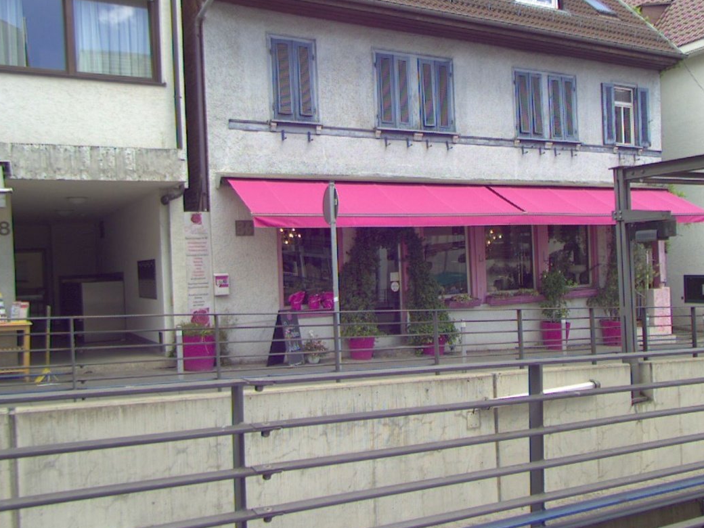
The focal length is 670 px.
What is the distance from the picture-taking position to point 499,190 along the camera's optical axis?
47.6ft

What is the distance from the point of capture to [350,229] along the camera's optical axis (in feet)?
44.0

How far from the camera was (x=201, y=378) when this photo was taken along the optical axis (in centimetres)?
1016

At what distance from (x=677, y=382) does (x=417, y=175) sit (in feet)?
25.9

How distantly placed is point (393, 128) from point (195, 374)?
21.4ft

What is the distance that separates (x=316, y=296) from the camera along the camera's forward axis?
13.2 metres

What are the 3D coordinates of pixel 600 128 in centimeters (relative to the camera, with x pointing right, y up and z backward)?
(626, 328, -1681)

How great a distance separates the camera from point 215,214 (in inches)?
475

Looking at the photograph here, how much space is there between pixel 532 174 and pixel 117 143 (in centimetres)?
961

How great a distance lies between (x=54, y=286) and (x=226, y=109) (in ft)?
29.7

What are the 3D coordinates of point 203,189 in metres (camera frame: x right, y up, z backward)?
(-2.69, 1.29, -12.07)

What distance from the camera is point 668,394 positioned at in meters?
7.01

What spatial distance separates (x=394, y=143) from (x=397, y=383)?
5640mm

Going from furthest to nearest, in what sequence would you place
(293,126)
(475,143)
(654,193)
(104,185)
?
(654,193), (475,143), (293,126), (104,185)

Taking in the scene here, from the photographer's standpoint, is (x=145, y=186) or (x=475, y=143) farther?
(x=475, y=143)

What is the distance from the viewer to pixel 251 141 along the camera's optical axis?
1238cm

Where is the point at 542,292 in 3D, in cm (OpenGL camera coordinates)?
(446, -64, -1559)

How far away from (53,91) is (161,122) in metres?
1.73

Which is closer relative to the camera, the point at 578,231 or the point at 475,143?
the point at 475,143

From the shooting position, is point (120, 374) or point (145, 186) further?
point (145, 186)

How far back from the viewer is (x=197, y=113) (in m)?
12.0

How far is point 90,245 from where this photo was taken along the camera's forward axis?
1875 centimetres

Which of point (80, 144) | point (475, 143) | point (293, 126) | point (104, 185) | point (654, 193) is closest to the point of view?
point (80, 144)
